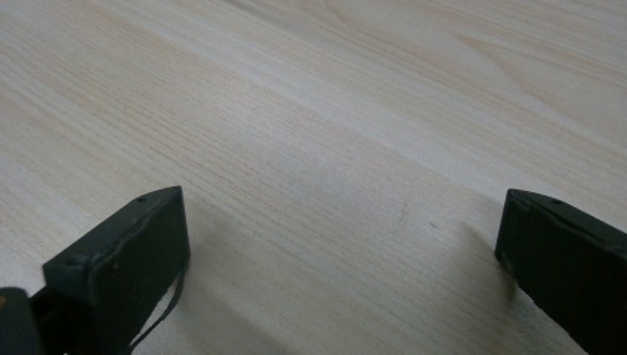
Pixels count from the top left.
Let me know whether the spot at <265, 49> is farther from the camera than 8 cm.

yes

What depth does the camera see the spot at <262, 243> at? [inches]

The spot at <262, 243> sits about 4 in away.

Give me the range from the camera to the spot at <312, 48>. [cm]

It's about 14 cm away.

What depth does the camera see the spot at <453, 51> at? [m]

About 0.14 m from the camera.

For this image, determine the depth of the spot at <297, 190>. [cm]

It's 11 cm away.

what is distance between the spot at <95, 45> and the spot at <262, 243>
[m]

Close to 0.12 m.

